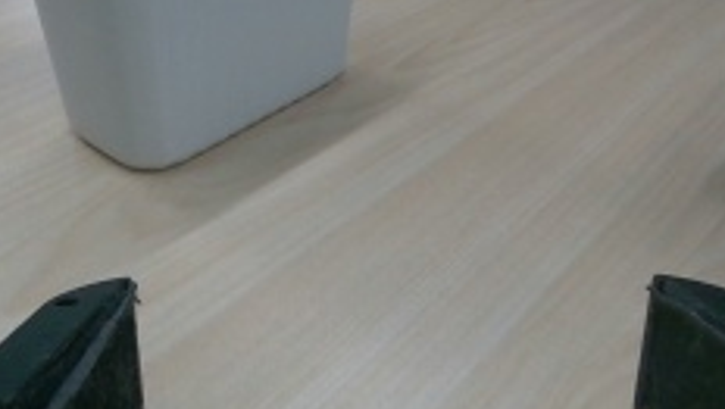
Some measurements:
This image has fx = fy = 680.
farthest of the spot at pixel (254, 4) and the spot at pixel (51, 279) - the spot at pixel (254, 4)
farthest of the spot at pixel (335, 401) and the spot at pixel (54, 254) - the spot at pixel (54, 254)
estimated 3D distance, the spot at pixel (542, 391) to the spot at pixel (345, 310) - 7 centimetres
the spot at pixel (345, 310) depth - 24 centimetres
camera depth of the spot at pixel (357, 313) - 24 centimetres
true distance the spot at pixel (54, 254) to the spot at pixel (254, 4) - 13 centimetres
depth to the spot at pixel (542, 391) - 22 centimetres
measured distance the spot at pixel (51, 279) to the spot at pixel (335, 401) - 11 centimetres
